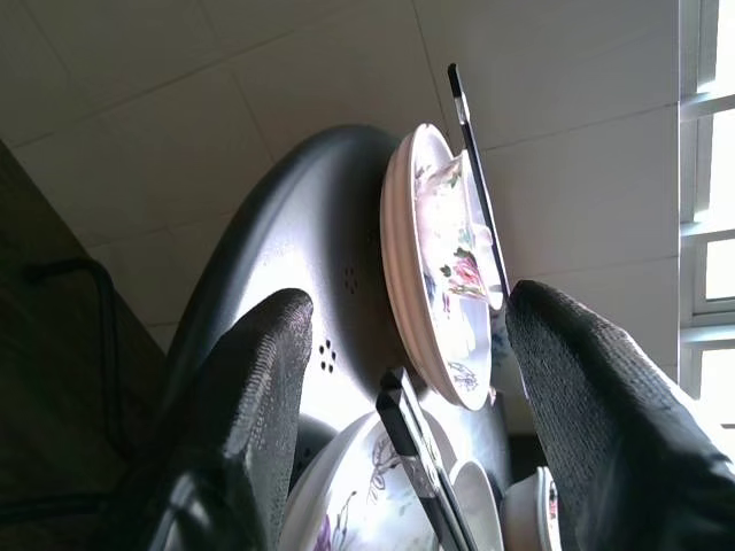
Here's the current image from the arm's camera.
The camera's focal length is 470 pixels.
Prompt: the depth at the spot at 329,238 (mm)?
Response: about 261 millimetres

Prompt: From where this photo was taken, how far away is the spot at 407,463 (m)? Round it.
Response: about 0.15 metres

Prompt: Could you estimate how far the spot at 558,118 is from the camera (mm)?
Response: about 512 millimetres

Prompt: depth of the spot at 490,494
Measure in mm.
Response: about 253 millimetres

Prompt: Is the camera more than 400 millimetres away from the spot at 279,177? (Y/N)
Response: N

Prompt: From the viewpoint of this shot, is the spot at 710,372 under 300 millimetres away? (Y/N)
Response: N

